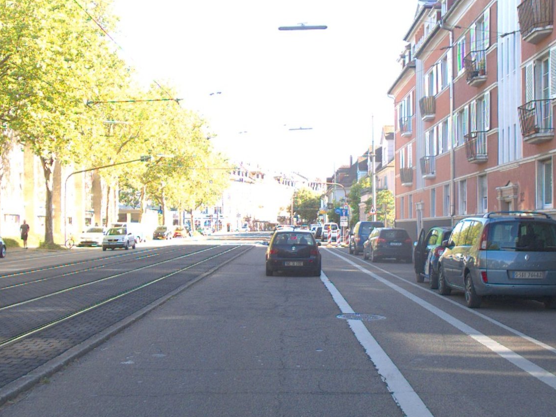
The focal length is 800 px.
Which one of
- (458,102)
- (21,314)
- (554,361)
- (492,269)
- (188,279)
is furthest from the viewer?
(458,102)

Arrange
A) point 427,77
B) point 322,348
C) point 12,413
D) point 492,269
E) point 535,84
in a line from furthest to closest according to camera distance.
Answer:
1. point 427,77
2. point 535,84
3. point 492,269
4. point 322,348
5. point 12,413

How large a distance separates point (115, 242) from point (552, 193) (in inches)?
1321

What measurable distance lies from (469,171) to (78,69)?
1897 cm

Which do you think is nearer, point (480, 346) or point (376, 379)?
point (376, 379)

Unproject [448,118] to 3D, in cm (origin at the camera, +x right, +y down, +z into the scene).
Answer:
(855, -428, 3998)

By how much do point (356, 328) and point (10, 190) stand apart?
52.2 meters

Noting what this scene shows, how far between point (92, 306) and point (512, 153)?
19048mm

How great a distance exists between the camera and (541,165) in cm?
2568

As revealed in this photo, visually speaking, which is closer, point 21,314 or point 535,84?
point 21,314

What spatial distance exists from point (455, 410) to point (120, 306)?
8337mm

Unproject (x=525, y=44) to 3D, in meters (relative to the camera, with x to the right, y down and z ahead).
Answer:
(8.43, -5.32, 27.11)

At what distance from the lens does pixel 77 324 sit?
11326 mm

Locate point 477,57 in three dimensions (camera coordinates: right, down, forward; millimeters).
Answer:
(8462, -6123, 33875)

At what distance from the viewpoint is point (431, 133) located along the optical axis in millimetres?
44961

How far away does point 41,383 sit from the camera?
760cm

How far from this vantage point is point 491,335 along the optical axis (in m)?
11.4

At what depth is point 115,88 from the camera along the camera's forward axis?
59.4 metres

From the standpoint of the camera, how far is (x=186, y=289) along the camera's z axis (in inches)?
733

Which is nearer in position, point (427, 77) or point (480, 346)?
point (480, 346)

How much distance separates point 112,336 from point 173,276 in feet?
37.1

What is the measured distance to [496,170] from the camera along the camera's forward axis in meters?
30.8

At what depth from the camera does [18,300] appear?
595 inches
